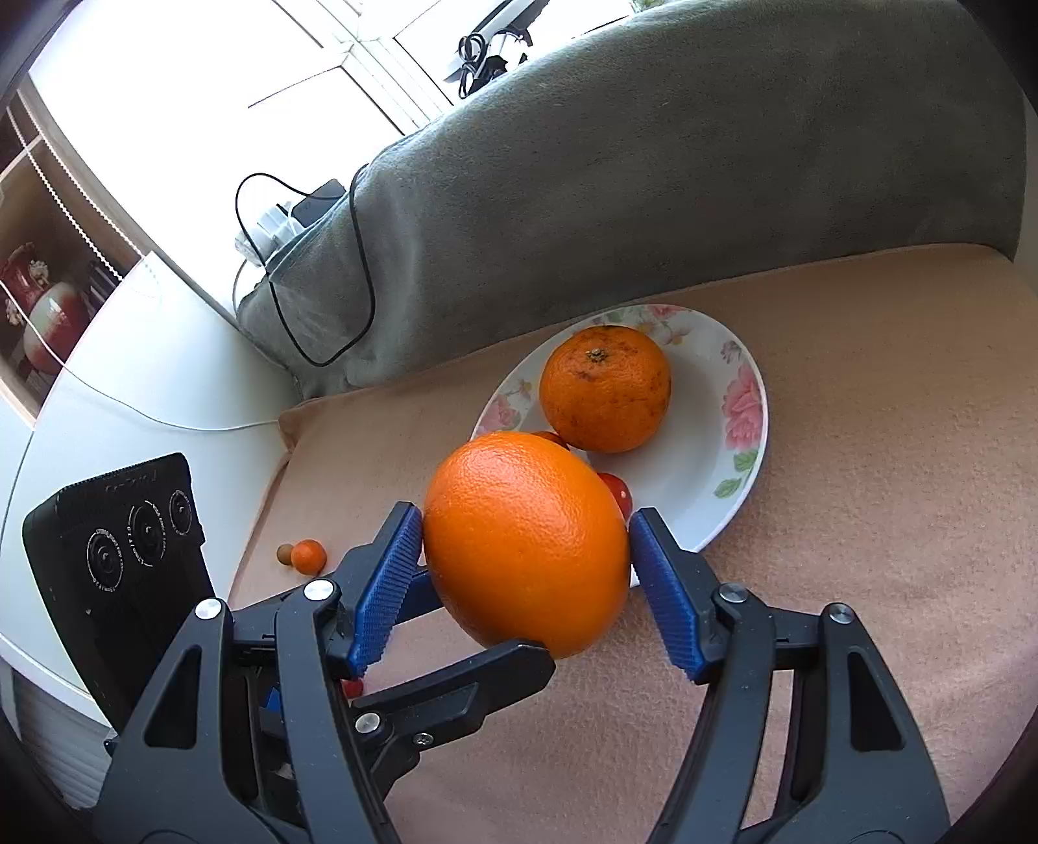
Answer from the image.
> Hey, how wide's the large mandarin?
2.7 inches
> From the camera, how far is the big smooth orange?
3.7 inches
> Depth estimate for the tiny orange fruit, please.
12.8 inches
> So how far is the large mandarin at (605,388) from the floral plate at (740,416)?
2.7 inches
